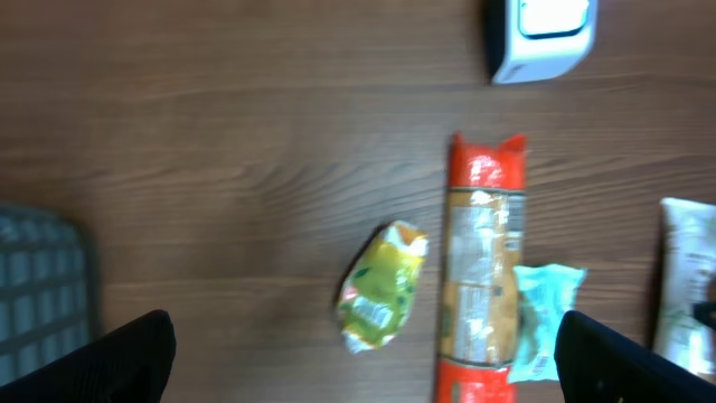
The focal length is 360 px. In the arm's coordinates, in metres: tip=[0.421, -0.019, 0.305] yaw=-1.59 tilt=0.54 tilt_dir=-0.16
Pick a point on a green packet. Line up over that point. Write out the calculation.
Green packet: pixel (376, 296)
Spot straight below the gripper: (335, 254)
Gap right in the picture ≈ 0.041 m
Gap up in the picture ≈ -0.038 m
Picture right, in the arm's axes = (cos(yaw), sin(yaw)) = (cos(-1.59), sin(-1.59)) = (-0.019, -1.000)
Picture up, in the arm's axes = (-sin(yaw), cos(yaw)) = (1.000, -0.019)
Move = gap right × picture right + gap up × picture up = 0.041 × (-0.019, -1.000) + (-0.038) × (1.000, -0.019) = (-0.039, -0.040) m
New position = tip + move = (0.421, -0.019) + (-0.039, -0.040) = (0.382, -0.059) m
Length of the move = √((-0.039)² + (-0.040)²) = 0.056 m
Lined up to begin with (within 0.02 m)? 0.056 ≥ 0.02, so no
